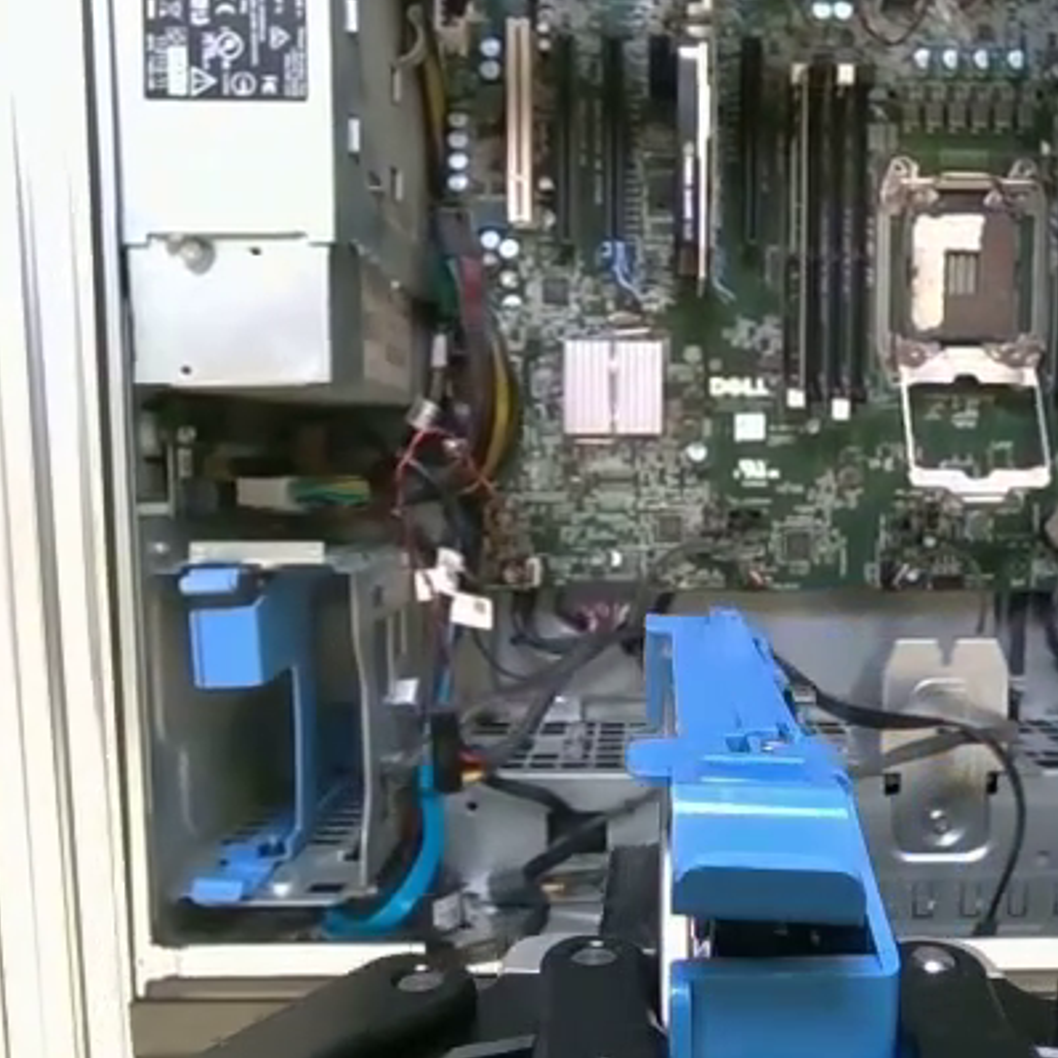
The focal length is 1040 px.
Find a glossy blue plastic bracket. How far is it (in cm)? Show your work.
Position in the image: (785, 1032)
Endpoints: (669, 903), (872, 874)
Span in the image = sqrt((872 - 669)**2 + (903 - 874)**2) = 205 px
Actual span ~ 2.0 cm
Depth = focal length * actual span / span in the image = 1040 * 2.0 / 205 = 10.1 cm
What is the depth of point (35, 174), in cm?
48.1
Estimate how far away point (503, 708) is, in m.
0.492
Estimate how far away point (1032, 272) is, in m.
0.468
